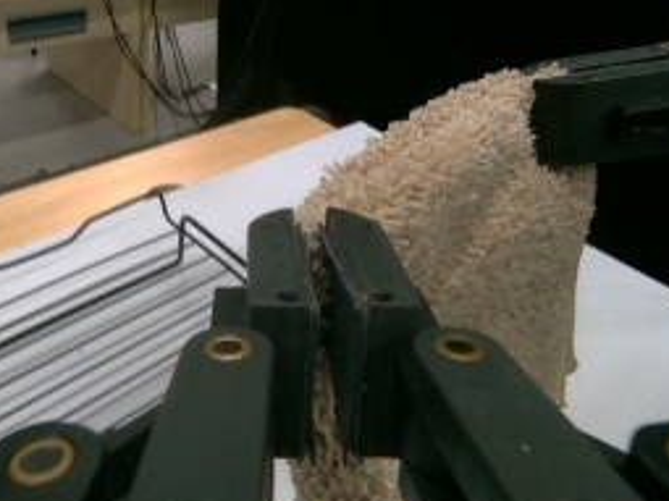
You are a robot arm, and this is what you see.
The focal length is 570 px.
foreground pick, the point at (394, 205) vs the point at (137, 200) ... the point at (394, 205)
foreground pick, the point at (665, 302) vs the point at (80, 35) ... the point at (665, 302)
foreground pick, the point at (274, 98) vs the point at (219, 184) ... the point at (219, 184)
